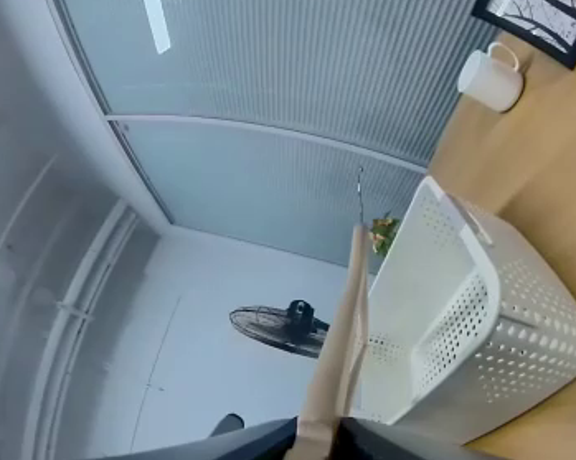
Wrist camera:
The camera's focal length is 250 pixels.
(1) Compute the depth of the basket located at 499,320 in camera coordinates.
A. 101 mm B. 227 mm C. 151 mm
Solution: A. 101 mm
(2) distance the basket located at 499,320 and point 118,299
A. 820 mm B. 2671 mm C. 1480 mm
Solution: B. 2671 mm
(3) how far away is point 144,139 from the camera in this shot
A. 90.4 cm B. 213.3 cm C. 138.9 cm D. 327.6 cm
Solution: C. 138.9 cm
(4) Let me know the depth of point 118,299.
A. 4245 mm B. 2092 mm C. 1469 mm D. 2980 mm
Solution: B. 2092 mm
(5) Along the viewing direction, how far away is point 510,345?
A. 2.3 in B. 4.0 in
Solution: B. 4.0 in
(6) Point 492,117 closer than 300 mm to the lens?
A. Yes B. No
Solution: B. No
